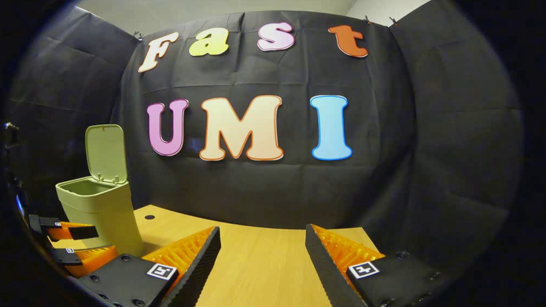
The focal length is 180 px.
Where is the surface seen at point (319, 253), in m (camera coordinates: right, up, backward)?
(0.037, -0.088, -0.110)

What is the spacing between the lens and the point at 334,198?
68.8 cm

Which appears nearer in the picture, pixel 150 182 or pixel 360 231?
pixel 360 231

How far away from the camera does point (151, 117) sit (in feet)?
2.50

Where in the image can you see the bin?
(100,210)

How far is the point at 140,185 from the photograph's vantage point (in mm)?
787

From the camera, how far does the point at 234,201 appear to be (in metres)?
0.74

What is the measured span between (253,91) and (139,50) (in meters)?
1.04

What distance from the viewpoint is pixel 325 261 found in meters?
0.09

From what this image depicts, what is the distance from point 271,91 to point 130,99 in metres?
0.90

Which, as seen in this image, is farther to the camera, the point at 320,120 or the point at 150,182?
the point at 150,182

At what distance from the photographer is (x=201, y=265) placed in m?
0.09

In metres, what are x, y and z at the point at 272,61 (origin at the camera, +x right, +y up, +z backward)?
(0.003, 0.498, -0.717)

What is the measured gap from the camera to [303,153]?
2.303 ft

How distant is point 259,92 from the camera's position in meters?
0.72

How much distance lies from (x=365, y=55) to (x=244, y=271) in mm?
1178

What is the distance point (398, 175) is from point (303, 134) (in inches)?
20.14
